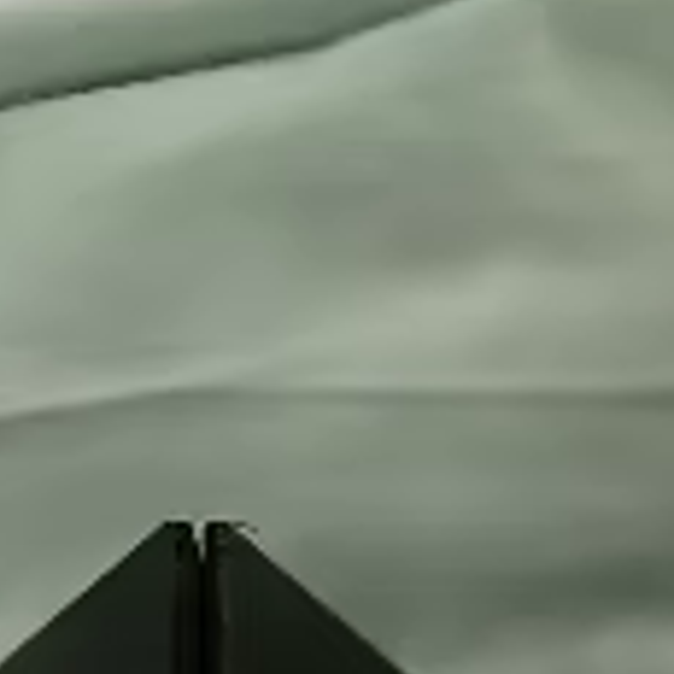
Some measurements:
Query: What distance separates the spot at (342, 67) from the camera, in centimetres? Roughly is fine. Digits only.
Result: 32
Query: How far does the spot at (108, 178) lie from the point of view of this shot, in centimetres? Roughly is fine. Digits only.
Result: 29
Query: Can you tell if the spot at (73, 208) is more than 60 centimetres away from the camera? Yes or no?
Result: No
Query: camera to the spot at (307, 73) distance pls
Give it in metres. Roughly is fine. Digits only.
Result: 0.32
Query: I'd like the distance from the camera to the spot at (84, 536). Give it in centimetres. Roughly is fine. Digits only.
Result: 29
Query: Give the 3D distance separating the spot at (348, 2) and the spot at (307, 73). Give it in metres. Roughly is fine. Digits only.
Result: 0.03
